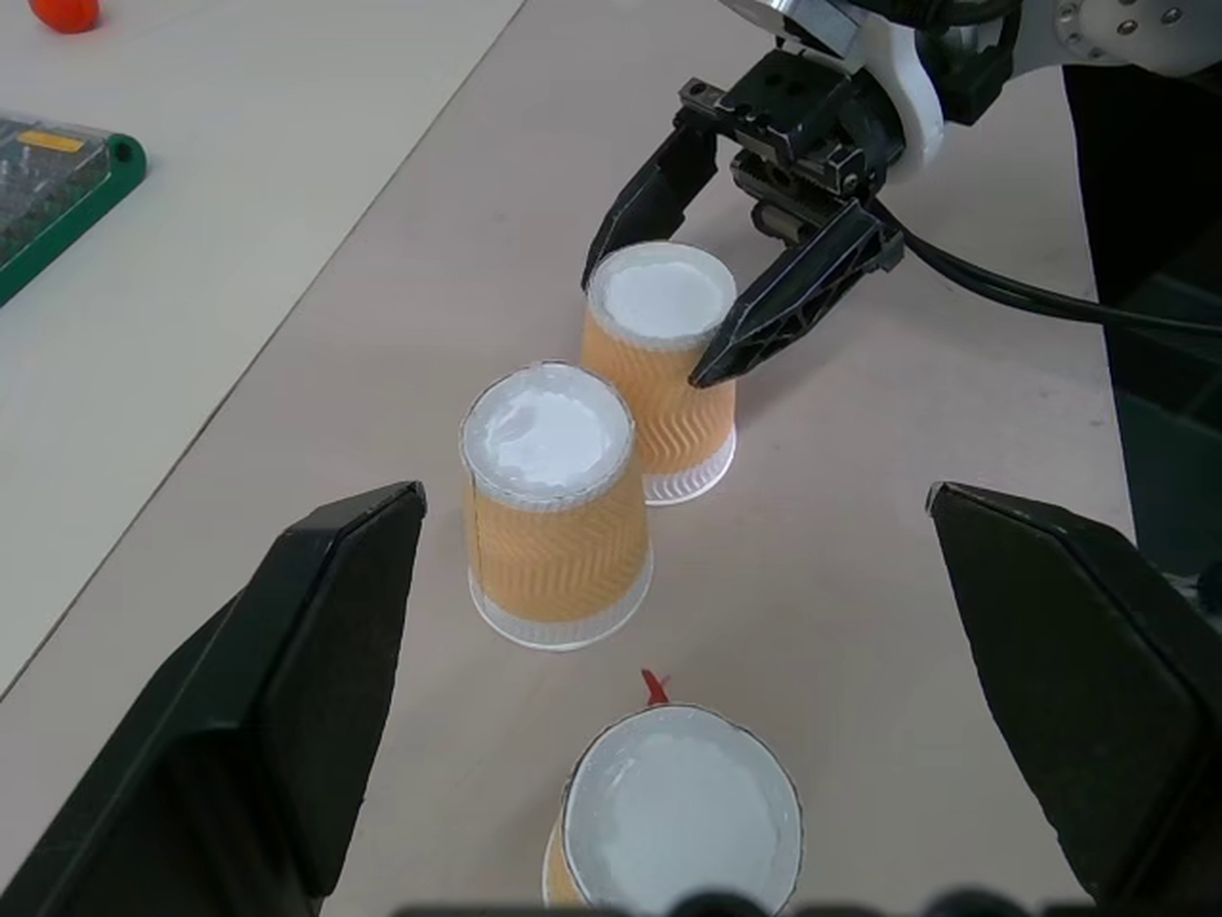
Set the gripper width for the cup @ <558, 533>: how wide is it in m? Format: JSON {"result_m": 0.056}
